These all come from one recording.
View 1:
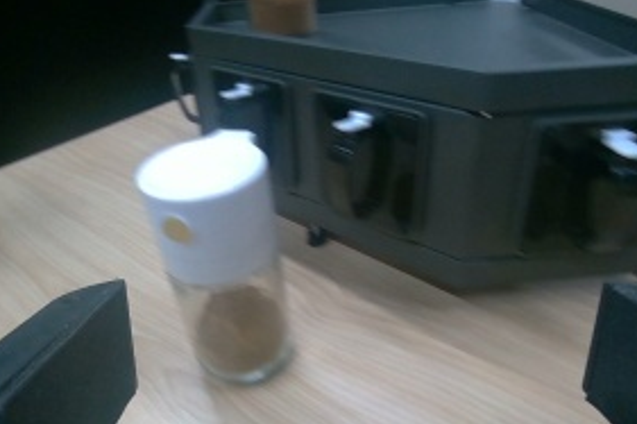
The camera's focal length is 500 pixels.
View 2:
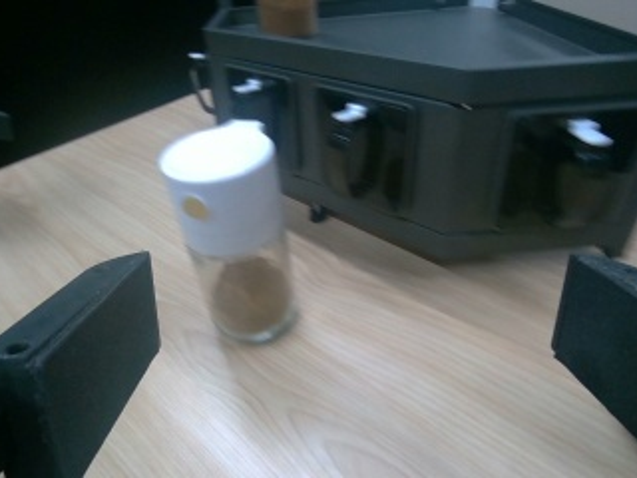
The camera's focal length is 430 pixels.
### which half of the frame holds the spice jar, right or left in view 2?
left

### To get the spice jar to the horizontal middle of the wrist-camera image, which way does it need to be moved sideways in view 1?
right

